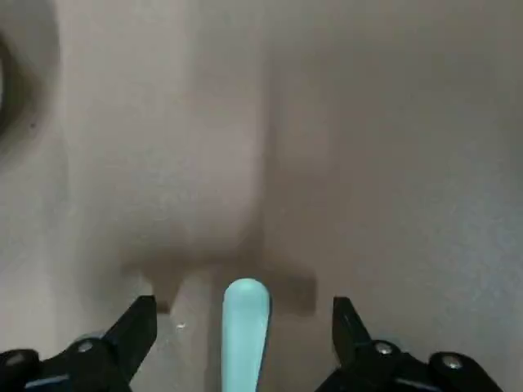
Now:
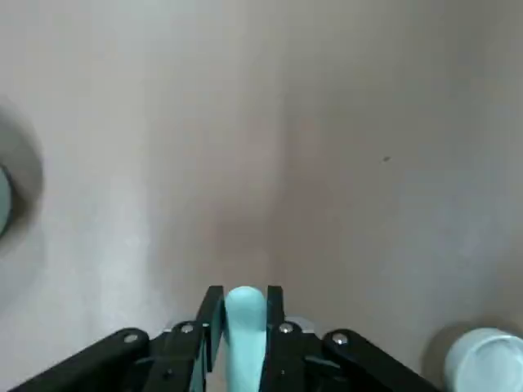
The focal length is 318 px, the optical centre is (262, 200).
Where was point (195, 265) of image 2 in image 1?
[324, 213]
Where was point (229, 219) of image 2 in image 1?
[390, 131]
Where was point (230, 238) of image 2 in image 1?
[388, 166]
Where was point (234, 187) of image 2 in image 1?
[406, 71]
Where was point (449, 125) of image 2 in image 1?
out of view
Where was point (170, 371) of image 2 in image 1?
on the gripper
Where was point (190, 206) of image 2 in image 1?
[323, 104]
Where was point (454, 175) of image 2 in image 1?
out of view
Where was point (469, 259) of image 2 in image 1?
out of view
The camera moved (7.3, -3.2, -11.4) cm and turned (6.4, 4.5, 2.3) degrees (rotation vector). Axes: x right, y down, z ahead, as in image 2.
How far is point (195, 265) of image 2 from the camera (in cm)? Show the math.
Match in image 1: (324, 213)
Lens distortion: small
With the camera's turn undone = (324, 213) rotated by (-6.4, -4.5, -2.3) degrees = (300, 247)
Shift in x = 300 - 195 = 105 px
Pixels from centre = 300 - 262 = 38 px
Depth = (focal length * move right - pixels from centre * move ahead) / shift = (318 * 7.3 - 38 * (-11.4)) / 105 = (2321.4 - (-433.2)) / 105 = 2754.6 / 105 = 26.2 cm
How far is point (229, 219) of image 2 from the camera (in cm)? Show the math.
Match in image 1: (390, 131)
Lens distortion: small
With the camera's turn undone = (390, 131) rotated by (-6.4, -4.5, -2.3) degrees = (358, 164)
Shift in x = 358 - 229 = 129 px
Pixels from centre = 358 - 262 = 96 px
Depth = (focal length * move right - pixels from centre * move ahead) / shift = (318 * 7.3 - 96 * (-11.4)) / 129 = (2321.4 - (-1094.4)) / 129 = 3415.8 / 129 = 26.5 cm
